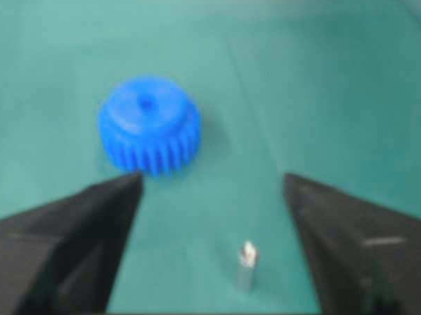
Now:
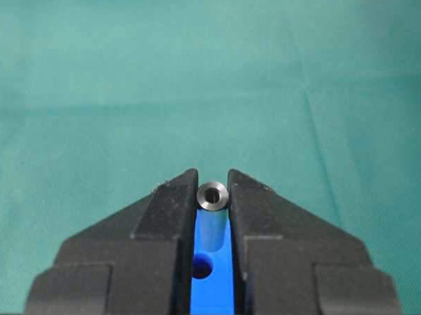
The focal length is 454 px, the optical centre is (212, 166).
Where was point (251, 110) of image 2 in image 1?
[186, 38]
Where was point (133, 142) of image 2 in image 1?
[100, 60]
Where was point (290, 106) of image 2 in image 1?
[214, 34]
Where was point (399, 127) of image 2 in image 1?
[292, 42]
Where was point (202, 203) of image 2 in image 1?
moved
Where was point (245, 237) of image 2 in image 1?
on the gripper
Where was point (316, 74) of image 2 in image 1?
[233, 15]
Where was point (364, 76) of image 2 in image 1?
[267, 14]
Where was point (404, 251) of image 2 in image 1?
[294, 108]
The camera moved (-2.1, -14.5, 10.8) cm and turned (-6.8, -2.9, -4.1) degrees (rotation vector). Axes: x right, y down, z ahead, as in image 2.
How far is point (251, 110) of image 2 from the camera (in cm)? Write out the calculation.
Match in image 1: (186, 38)
Lens distortion: small
With the camera's turn undone = (186, 38) rotated by (6.8, 2.9, 4.1) degrees = (220, -23)
Parallax in y = -23 - 110 = -133 px
Pixels from centre = -23 - 166 = -189 px
Depth = (focal length × move down - pixels from centre × move ahead) / parallax = (454 × (-14.5) - (-189) × 10.8) / (-133) = (-6583 - (-2041.2)) / (-133) = -4541.8 / (-133) = 34.1 cm
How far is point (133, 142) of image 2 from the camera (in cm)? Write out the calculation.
Match in image 1: (100, 60)
Lens distortion: small
With the camera's turn undone = (100, 60) rotated by (6.8, 2.9, 4.1) degrees = (130, -4)
Parallax in y = -4 - 142 = -146 px
Pixels from centre = -4 - 166 = -170 px
Depth = (focal length × move down - pixels from centre × move ahead) / parallax = (454 × (-14.5) - (-170) × 10.8) / (-146) = (-6583 - (-1836)) / (-146) = -4747 / (-146) = 32.5 cm
